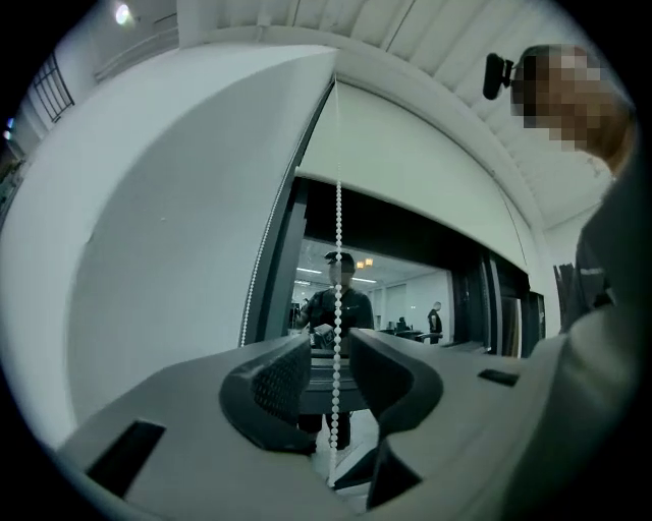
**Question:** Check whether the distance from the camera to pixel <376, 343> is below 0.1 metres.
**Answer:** yes

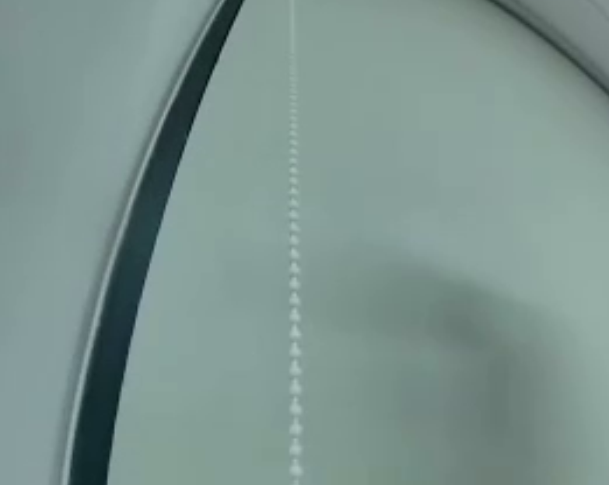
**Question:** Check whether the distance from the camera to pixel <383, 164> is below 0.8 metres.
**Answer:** yes

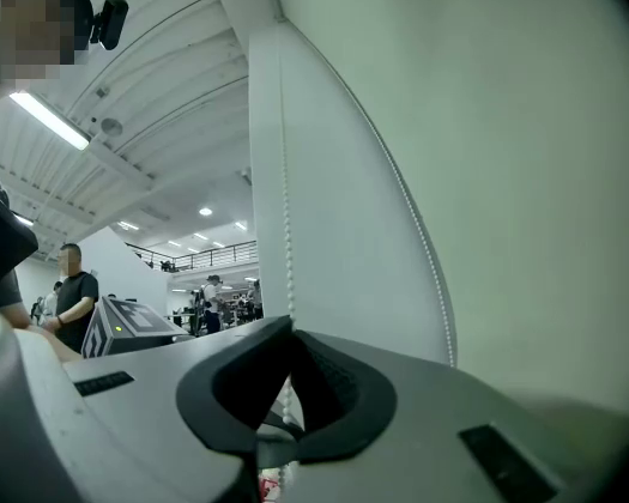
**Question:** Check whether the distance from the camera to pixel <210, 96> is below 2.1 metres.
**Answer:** yes

